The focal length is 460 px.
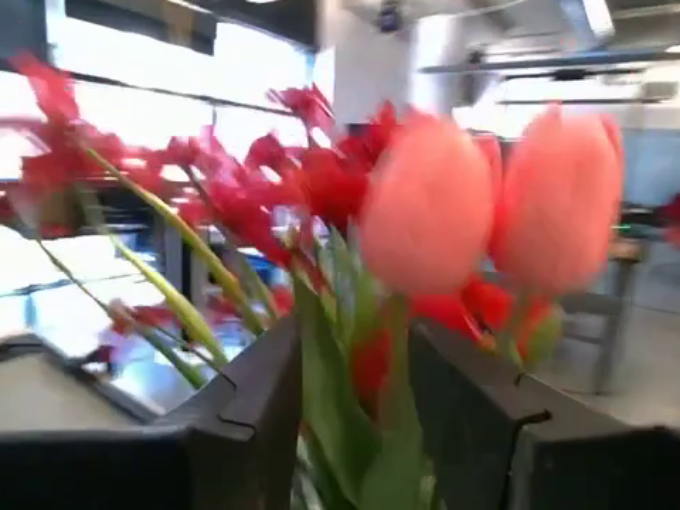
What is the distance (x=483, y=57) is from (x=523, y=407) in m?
5.59

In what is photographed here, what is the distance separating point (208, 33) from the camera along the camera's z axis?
4384mm

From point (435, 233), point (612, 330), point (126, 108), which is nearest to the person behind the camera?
point (435, 233)

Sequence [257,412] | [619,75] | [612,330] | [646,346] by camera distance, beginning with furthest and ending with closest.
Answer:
[619,75] > [646,346] > [612,330] > [257,412]

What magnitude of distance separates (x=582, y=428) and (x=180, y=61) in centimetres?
481.5

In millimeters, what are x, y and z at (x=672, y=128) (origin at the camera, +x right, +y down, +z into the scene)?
(3001, -1148, 4244)

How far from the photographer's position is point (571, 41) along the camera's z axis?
15.327 ft

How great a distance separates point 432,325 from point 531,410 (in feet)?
0.12

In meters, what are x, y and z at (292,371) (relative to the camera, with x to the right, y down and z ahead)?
(-0.008, 0.020, 0.079)

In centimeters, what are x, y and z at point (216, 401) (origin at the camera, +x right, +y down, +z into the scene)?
(-1.8, 2.1, 6.4)

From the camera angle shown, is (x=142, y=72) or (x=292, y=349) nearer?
(x=292, y=349)

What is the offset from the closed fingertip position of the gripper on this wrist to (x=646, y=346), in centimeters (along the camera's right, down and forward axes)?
(222.9, 64.9, 331.0)

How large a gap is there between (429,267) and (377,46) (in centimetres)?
558.8

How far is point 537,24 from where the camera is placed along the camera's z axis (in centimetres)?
477.9

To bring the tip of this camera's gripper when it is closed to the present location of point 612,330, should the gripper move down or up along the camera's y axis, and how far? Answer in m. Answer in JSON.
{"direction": "down", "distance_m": 0.411}

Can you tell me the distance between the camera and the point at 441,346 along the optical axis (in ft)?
0.29

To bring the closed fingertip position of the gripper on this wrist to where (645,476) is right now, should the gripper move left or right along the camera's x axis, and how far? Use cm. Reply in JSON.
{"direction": "right", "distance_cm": 2.0}

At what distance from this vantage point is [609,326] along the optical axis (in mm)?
2651

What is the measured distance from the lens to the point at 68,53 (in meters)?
3.51

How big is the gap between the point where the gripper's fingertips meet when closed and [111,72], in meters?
4.44

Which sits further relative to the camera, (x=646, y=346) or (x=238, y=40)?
(x=238, y=40)

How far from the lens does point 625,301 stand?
2573 mm

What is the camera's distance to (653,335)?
3.67 m

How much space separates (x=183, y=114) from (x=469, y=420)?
472.4 cm

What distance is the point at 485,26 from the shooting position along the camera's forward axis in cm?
497.3

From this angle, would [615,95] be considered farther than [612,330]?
Yes

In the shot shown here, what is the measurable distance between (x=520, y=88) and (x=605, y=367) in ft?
10.60
